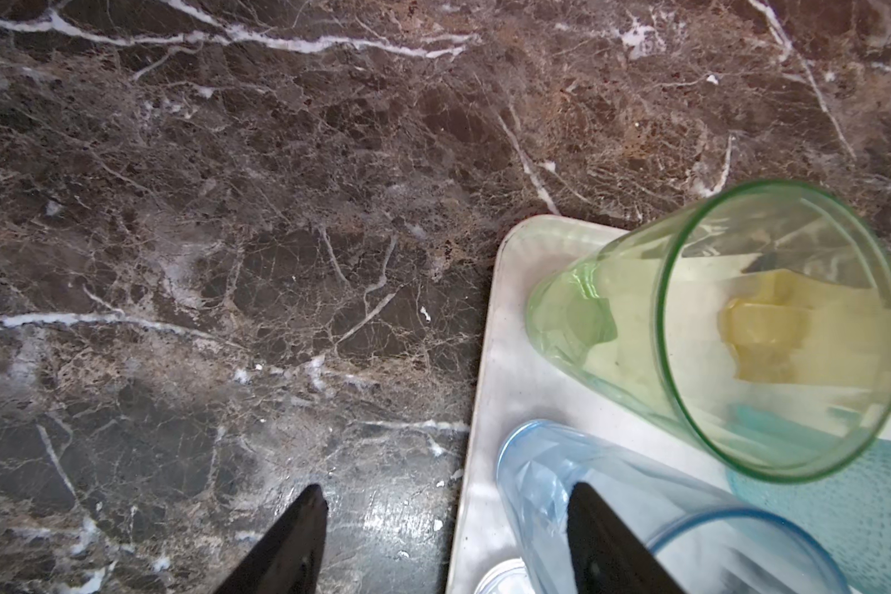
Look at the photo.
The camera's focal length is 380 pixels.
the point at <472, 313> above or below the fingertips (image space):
above
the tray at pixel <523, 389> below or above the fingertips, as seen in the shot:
above
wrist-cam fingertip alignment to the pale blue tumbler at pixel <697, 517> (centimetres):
7 to the right, 1 down
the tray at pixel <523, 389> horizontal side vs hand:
right
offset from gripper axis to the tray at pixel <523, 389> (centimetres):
5 to the right, 7 down
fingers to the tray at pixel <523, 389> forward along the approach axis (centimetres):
13
